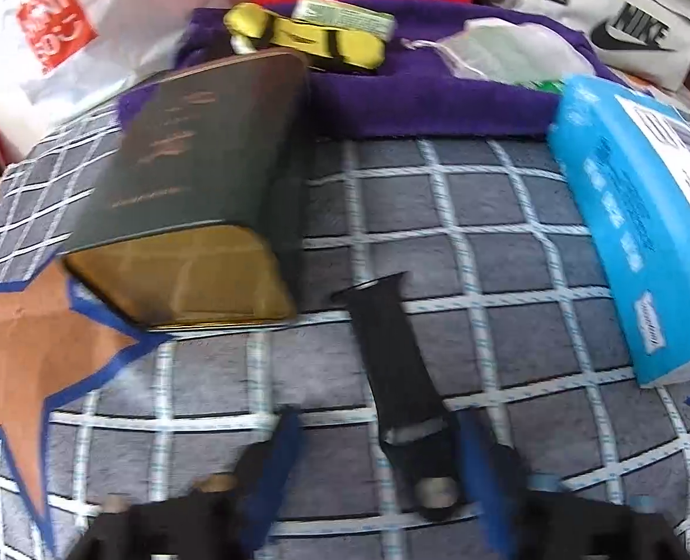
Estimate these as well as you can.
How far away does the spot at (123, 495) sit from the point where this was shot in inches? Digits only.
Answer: 4.1
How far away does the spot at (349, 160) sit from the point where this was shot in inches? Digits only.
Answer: 7.3
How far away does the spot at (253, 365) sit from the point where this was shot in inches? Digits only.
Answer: 5.1
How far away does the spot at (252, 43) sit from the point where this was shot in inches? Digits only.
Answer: 7.1
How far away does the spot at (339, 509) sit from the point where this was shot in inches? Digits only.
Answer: 4.0
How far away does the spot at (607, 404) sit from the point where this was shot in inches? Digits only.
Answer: 4.3
